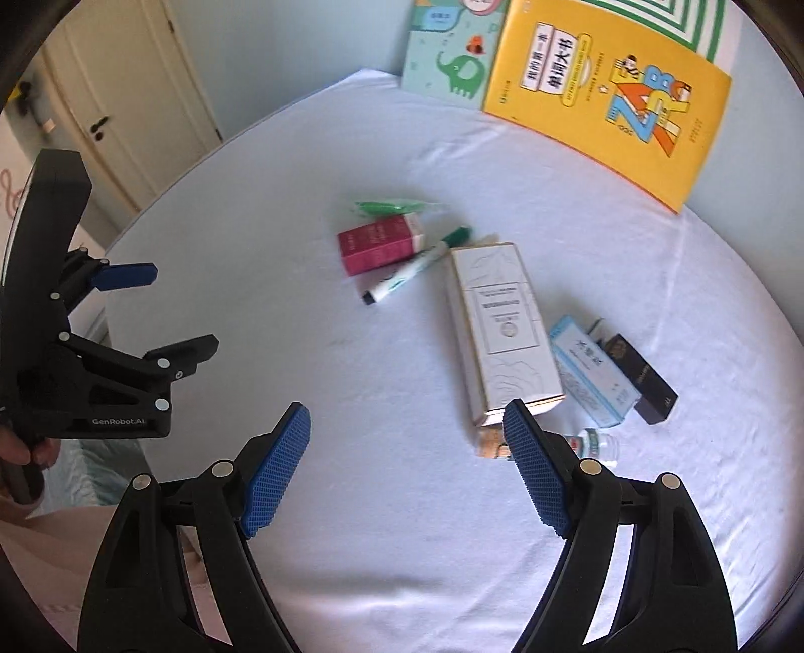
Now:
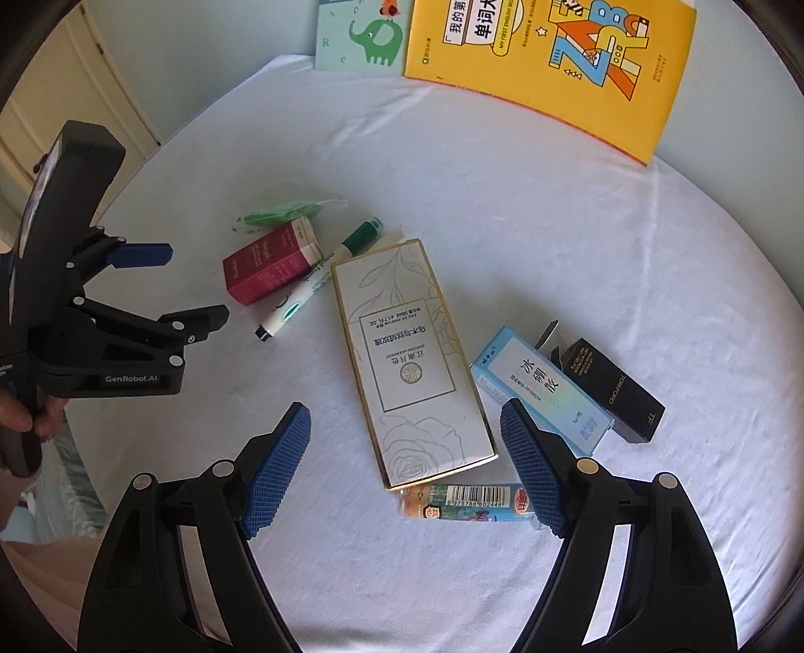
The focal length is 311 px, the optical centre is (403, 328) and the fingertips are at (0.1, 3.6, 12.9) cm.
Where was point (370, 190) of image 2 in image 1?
[460, 204]
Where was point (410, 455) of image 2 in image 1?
[506, 387]
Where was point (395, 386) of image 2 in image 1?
[498, 337]
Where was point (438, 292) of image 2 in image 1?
[527, 279]
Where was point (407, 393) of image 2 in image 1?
[506, 343]
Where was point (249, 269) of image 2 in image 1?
[364, 245]
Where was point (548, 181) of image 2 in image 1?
[599, 218]
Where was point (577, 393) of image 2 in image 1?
[615, 369]
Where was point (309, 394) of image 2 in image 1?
[405, 352]
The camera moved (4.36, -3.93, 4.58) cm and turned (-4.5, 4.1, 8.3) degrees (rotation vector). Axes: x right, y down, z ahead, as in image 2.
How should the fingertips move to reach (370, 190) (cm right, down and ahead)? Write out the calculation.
Same point in image 1: (460, 204)
Lens distortion: too large to triangulate
Depth ≈ 23.6 cm
Right of the camera ≈ -2.7 cm
Down from the camera ≈ -11.3 cm
Offset = (right, down, depth) − fingertips = (-2.7, -11.3, 23.6) − (0.1, 3.6, 12.9) = (-2.8, -14.9, 10.7) cm
Between the fingers? no
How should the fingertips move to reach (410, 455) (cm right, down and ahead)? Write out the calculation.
Same point in image 1: (506, 387)
Lens distortion: small
With the camera's turn undone = (506, 387) rotated by (4.5, -4.1, -8.3) degrees = (486, 348)
Disparity in y = 348 − 455 = -107 px
Pixels from centre = 348 − 328 = 20 px
Depth = (focal length × move down − pixels from centre × move ahead) / disparity = (311 × (-3.93) − 20 × 4.58) / (-107) = (-1222.23 − 91.6) / (-107) = -1313.83 / (-107) = 12.3 cm
Right of the camera ≈ 0.3 cm
Down from the camera ≈ 5.3 cm
Offset = (right, down, depth) − fingertips = (0.3, 5.3, 12.3) − (0.1, 3.6, 12.9) = (0.2, 1.7, -0.6) cm
Between the fingers? maybe
